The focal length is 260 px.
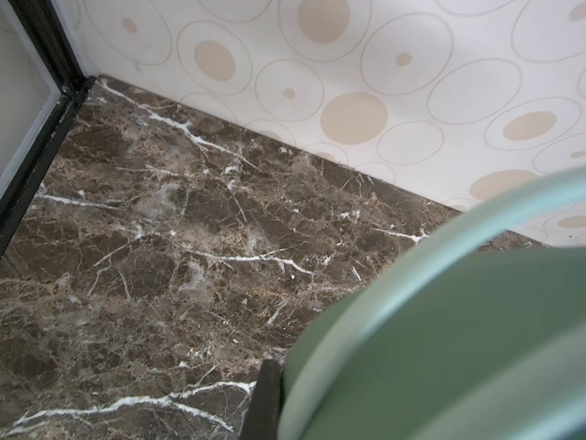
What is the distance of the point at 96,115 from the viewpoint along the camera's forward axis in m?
0.380

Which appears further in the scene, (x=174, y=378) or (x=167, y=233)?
(x=167, y=233)

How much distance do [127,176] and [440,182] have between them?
1.841 ft

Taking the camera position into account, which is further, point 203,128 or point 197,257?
point 203,128

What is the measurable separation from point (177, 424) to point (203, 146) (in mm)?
360

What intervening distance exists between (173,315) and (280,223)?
201 mm

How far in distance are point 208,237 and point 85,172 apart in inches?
7.23

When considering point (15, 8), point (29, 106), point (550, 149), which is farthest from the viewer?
point (550, 149)

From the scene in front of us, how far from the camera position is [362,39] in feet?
1.046

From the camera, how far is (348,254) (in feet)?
1.531

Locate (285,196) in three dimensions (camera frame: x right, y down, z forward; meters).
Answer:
(-0.014, -0.037, 0.455)

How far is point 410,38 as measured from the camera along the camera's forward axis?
1.020 ft

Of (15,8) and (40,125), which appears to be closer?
(15,8)

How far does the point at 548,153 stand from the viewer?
43.5 cm

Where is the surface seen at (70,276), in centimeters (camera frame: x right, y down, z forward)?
(-27.3, 6.4, 31.4)

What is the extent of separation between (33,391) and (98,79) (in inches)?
15.49

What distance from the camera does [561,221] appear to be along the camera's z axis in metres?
0.596

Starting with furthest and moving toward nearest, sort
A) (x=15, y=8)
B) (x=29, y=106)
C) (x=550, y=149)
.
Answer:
(x=550, y=149)
(x=29, y=106)
(x=15, y=8)

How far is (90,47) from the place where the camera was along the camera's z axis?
370 mm

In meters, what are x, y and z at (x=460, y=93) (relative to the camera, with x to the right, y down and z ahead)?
(0.223, -0.158, 0.363)

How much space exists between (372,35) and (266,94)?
6.51 inches

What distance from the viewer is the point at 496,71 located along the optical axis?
33.1cm

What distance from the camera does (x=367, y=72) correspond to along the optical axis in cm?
35.4
